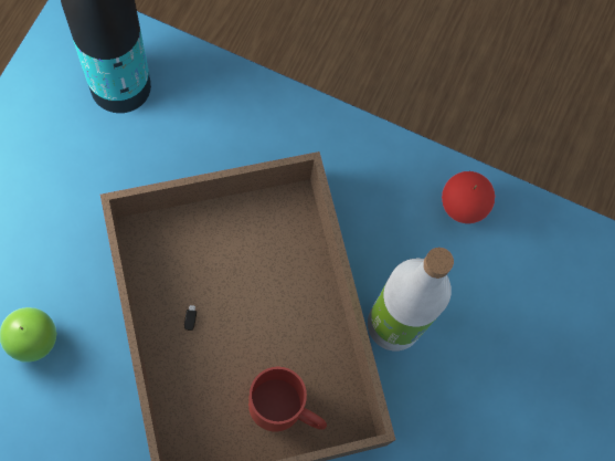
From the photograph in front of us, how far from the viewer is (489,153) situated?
2398mm

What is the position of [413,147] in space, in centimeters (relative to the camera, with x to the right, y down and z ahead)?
(15.6, -12.2, 135.0)

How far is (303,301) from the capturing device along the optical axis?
1.260m

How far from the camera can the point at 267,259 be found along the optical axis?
127.6cm

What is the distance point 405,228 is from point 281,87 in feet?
0.922

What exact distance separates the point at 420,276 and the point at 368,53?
5.068 feet

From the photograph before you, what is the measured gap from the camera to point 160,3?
2.470 metres

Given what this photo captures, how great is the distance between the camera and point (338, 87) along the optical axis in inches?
95.58

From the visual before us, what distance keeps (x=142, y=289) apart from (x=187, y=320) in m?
0.076

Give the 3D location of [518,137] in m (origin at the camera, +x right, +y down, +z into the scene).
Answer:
(0.557, -0.245, 2.419)

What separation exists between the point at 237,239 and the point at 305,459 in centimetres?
32.8

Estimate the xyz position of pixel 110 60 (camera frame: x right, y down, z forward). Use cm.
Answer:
(-25.4, -21.9, 119.1)

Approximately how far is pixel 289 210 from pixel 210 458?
36.0 centimetres

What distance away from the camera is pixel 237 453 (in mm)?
1187

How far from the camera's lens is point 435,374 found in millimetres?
1243

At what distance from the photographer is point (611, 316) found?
128.7 cm

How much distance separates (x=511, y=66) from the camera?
248.6 centimetres
